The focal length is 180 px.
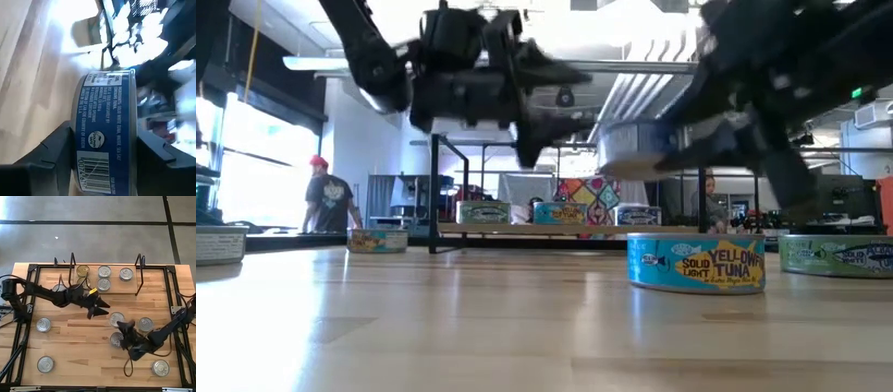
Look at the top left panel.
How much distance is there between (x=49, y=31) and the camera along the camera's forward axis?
0.267 metres

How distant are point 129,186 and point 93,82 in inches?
2.07

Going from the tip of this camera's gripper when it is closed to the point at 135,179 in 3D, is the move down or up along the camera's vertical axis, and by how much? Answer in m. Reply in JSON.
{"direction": "down", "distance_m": 0.019}

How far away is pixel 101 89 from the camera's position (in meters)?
0.089

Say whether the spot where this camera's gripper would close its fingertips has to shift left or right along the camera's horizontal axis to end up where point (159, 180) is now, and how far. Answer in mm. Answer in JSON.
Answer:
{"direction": "right", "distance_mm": 20}

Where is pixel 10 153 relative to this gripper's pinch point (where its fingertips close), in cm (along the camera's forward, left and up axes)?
(6.3, 9.1, -3.7)

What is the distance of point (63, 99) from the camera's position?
0.296 metres

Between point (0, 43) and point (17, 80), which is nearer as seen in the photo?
point (0, 43)

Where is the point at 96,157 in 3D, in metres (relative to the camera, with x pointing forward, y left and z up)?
(0.080, 0.001, -0.027)

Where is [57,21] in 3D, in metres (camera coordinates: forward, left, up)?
(0.296, 0.069, 0.130)

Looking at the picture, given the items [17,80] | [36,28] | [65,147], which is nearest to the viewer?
[65,147]

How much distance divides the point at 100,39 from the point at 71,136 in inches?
16.76

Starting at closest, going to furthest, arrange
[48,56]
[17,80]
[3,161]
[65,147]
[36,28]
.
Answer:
[65,147]
[3,161]
[17,80]
[36,28]
[48,56]

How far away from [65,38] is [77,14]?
4.21 inches

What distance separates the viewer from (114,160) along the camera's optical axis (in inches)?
3.14

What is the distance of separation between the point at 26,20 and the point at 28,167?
0.223 metres

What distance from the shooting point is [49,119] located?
0.248 metres

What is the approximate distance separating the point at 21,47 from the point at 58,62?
90 millimetres

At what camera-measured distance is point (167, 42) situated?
229 mm

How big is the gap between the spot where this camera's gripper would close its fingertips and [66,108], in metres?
0.203

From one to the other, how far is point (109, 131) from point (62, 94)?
22.3 cm

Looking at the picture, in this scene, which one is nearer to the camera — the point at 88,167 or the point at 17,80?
the point at 88,167

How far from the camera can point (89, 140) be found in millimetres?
81

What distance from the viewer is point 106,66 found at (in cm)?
42.1

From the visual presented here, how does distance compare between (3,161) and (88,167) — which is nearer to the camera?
(88,167)

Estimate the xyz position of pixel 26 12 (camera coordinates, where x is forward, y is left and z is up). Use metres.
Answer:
(0.214, 0.090, 0.107)

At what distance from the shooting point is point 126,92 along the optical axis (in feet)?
0.282
